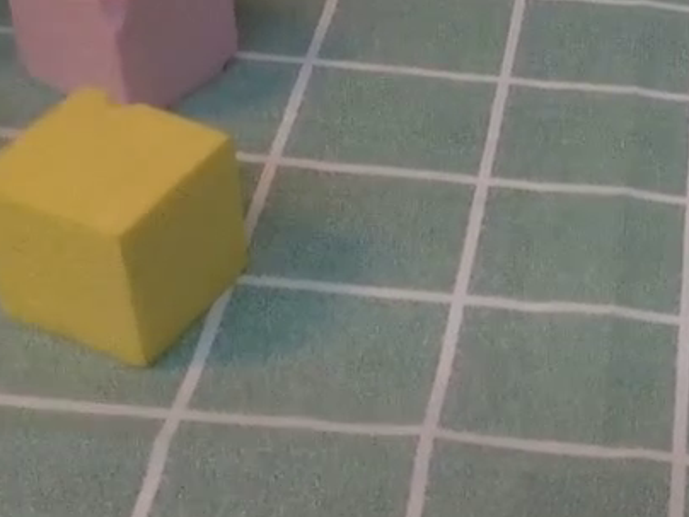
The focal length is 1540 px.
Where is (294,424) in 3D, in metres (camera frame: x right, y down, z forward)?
(-0.009, 0.031, 0.297)

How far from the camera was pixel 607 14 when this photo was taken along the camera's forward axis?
0.395 meters

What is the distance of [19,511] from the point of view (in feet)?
0.936

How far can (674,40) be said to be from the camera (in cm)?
38.6

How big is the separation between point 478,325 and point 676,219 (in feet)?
0.179

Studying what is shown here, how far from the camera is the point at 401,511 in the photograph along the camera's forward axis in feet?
0.916

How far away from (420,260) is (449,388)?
1.49 inches

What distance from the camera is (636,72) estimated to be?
376 millimetres

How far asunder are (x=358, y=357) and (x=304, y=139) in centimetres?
7.2

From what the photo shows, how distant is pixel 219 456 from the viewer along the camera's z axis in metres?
0.292

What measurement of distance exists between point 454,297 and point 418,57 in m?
0.087

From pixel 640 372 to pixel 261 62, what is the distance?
13.4cm

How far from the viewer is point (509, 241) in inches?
13.10

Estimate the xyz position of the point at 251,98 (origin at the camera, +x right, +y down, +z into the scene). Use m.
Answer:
(-0.021, -0.038, 0.375)

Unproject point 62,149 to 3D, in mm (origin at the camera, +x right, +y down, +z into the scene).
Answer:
(-52, -20, 305)

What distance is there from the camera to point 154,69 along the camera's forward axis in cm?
36.5

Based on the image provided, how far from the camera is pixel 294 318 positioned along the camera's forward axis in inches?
12.53
